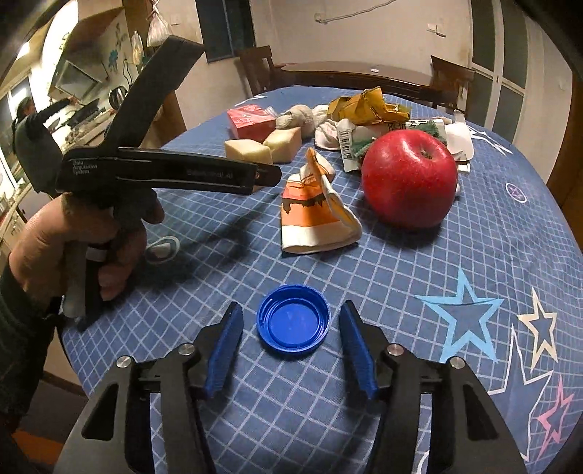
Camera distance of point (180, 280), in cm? Maybe 16.0 centimeters.
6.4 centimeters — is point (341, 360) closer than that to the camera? No.
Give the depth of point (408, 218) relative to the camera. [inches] Roughly 5.9 inches from the viewpoint.
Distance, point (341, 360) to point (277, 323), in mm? Looks like 43 millimeters.
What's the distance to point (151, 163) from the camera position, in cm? I'd say 9.4 centimeters.
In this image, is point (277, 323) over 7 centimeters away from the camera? Yes.
